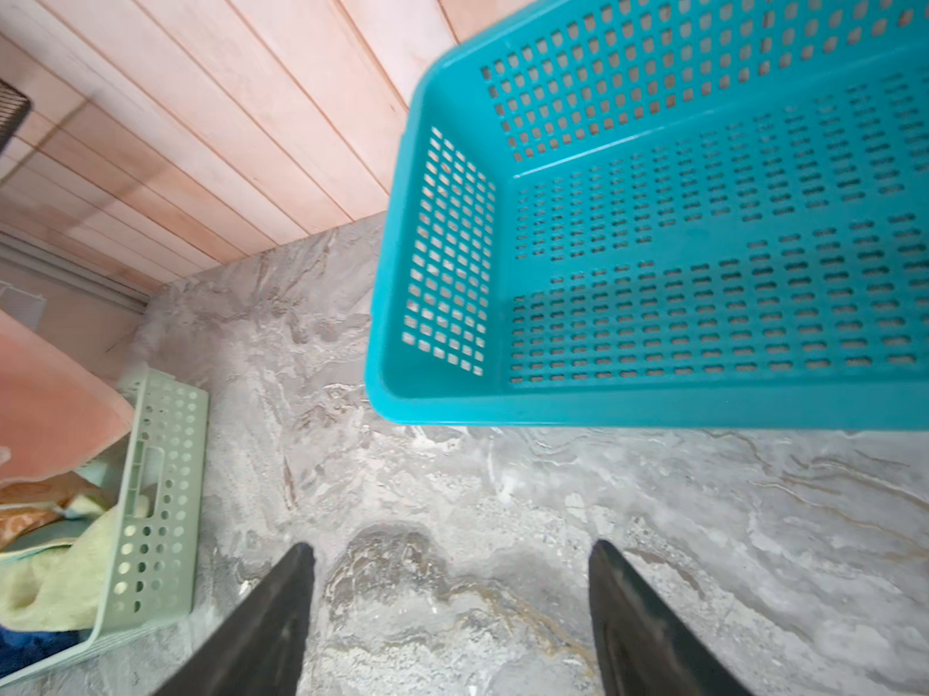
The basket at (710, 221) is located 26.5 centimetres from the end effector's fingertips.
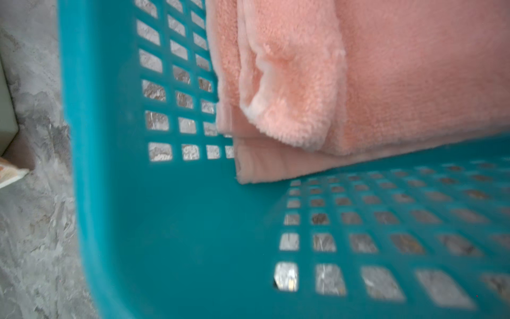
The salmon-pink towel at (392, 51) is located 12.9 centimetres from the end effector's fingertips.
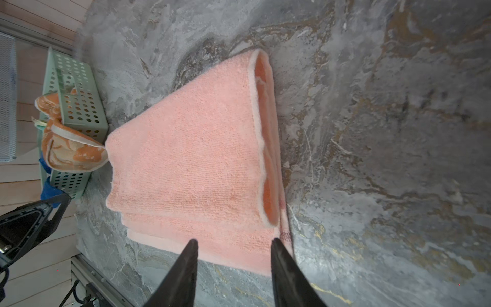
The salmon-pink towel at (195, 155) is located 12.6 centimetres from the end effector's fingertips.
